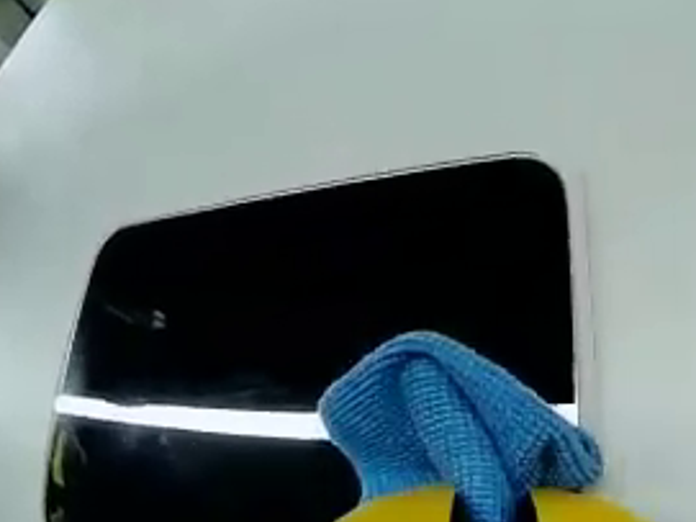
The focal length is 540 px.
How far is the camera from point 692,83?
15.9 centimetres

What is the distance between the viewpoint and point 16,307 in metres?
0.299

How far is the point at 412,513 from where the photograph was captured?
0.091 meters

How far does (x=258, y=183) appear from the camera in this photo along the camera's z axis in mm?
232

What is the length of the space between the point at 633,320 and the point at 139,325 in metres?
0.193

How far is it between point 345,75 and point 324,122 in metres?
0.028

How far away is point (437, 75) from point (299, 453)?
0.156m

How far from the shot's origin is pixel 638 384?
12.8 centimetres

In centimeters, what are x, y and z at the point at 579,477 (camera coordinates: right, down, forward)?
(4.8, 4.8, 10.2)

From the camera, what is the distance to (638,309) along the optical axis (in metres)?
0.136

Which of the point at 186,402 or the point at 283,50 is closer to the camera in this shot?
the point at 186,402

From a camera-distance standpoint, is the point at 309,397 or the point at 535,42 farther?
the point at 535,42

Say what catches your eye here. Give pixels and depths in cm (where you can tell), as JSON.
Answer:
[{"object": "mirror", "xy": [345, 304]}, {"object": "blue cleaning cloth", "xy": [455, 420], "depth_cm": 10.6}]

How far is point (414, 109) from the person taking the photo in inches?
8.31

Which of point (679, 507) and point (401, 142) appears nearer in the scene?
point (679, 507)

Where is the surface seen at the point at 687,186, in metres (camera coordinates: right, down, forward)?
(0.105, -0.024, 0.144)

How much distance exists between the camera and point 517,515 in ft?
0.309

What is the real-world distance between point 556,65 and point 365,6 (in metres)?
0.120
